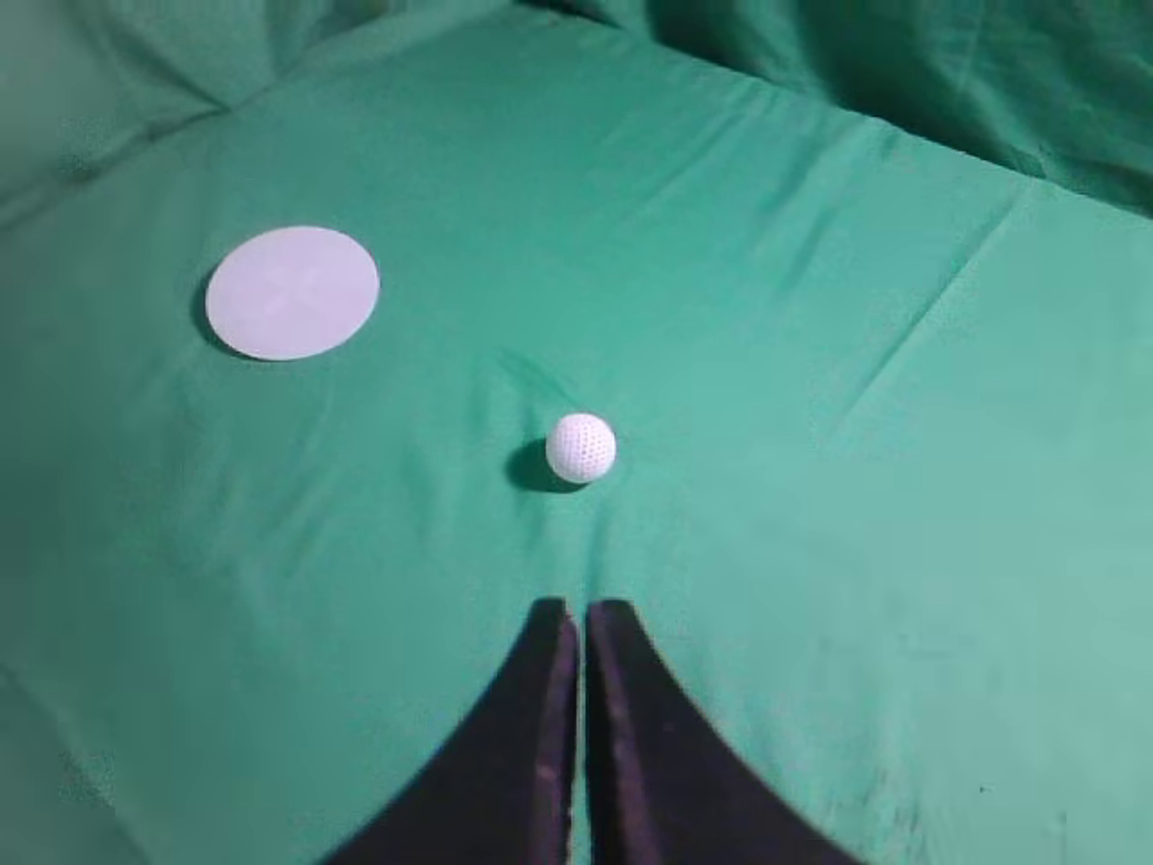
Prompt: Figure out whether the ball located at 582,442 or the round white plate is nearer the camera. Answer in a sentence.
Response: Of the round white plate and the ball located at 582,442, the shallower in depth is the ball.

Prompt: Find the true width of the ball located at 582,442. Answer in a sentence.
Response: The real width of the ball located at 582,442 is roughly 0.038m.

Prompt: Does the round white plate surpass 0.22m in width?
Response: No

